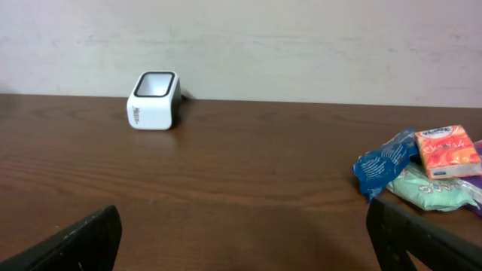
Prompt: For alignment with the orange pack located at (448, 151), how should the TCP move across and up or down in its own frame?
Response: right by 277 mm, then down by 83 mm

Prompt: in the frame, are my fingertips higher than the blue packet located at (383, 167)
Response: no

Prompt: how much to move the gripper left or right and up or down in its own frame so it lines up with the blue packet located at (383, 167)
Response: right by 187 mm, then down by 99 mm

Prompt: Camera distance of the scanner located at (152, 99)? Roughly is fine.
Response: 457 mm

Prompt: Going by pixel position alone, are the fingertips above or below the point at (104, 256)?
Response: above

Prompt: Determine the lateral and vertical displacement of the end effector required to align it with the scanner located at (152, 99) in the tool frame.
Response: left by 164 mm, then down by 59 mm

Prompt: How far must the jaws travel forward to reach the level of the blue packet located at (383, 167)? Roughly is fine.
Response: 199 mm

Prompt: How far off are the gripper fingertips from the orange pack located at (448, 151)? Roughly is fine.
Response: 359 mm

